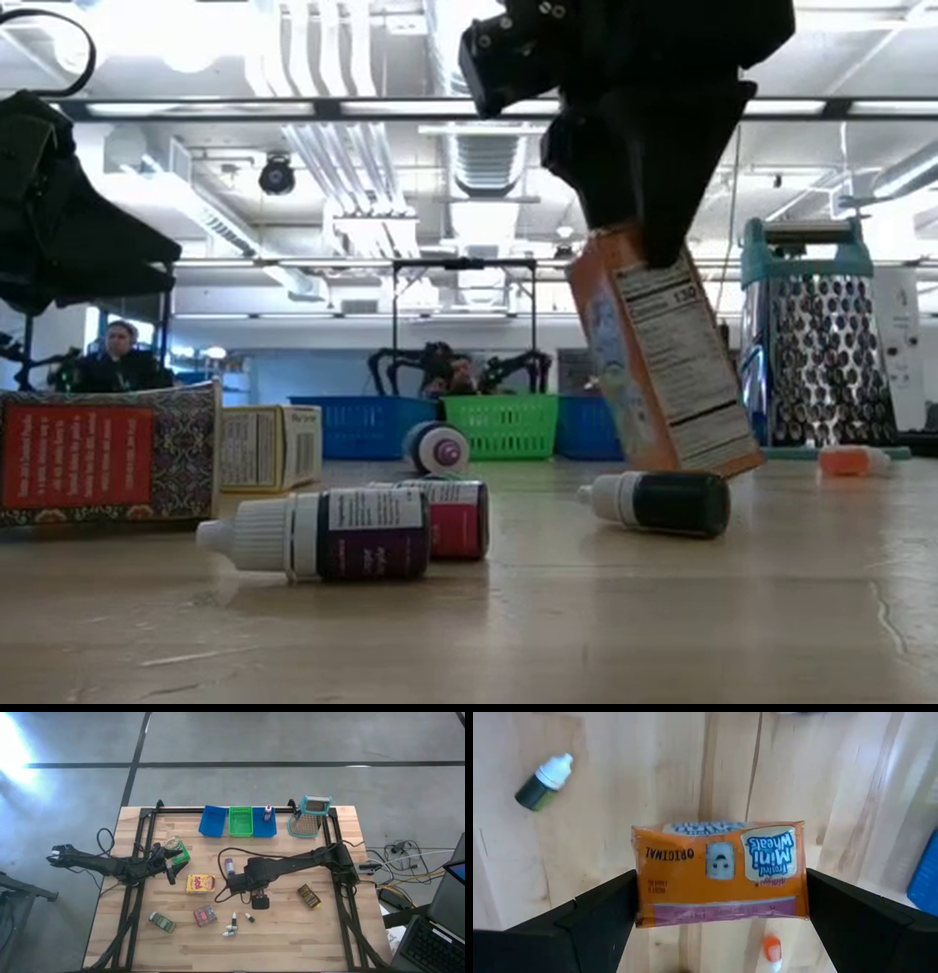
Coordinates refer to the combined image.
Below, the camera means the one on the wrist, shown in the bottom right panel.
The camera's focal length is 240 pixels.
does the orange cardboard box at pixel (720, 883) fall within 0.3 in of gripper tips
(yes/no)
no
